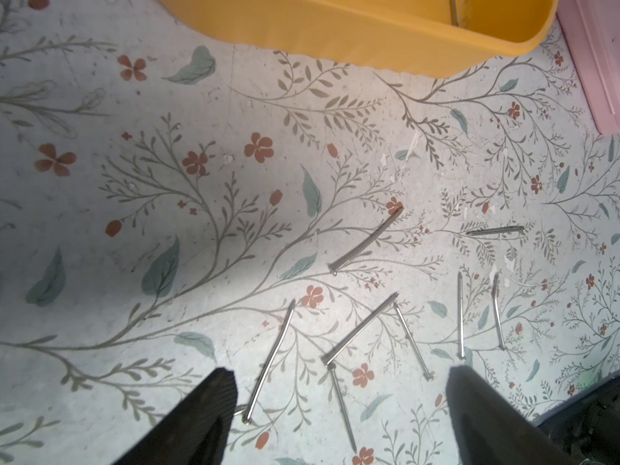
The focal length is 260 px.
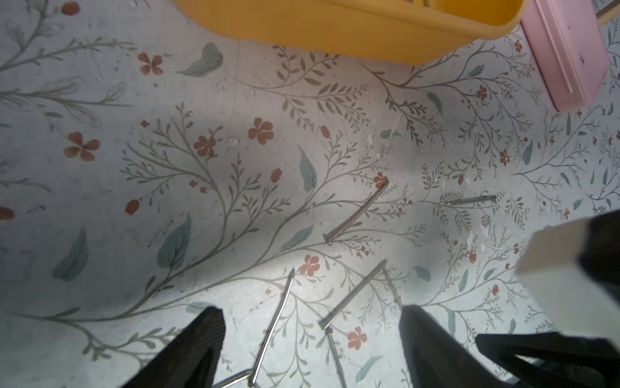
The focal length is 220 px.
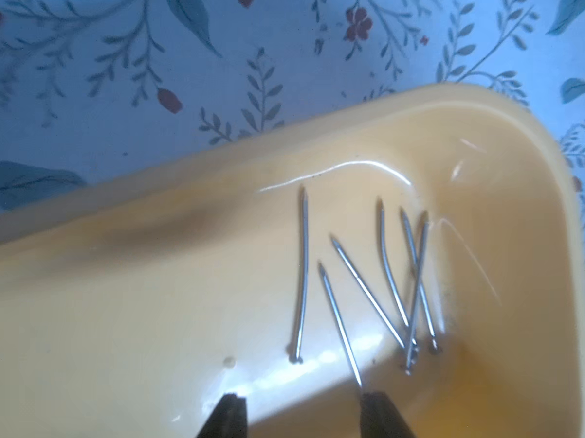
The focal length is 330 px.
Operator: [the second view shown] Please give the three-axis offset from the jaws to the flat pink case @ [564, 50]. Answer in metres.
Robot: Right 0.288 m, up 0.113 m and forward 0.225 m
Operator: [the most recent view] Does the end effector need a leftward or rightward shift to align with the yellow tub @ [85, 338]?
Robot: Left
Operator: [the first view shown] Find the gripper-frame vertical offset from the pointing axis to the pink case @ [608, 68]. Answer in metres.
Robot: Up 0.107 m
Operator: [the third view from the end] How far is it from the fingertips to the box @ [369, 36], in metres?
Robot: 0.153 m
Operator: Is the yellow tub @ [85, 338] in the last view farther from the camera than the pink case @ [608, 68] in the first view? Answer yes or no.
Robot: No
